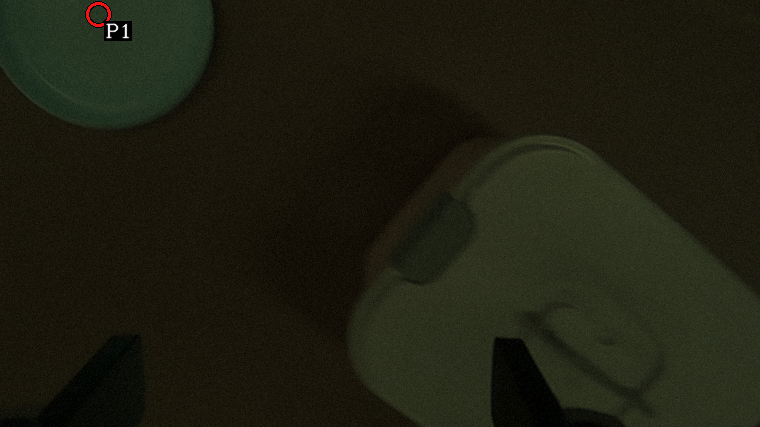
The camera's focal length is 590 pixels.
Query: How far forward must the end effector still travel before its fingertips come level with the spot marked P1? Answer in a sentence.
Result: The remaining forward travel before the fingers are even with the spot marked P1 is 35.2 centimeters.
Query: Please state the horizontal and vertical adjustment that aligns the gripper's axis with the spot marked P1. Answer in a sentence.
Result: The planar move that aligns the end effector with the spot marked P1 is 20.9 centimeters to the left and 14.5 centimeters up.
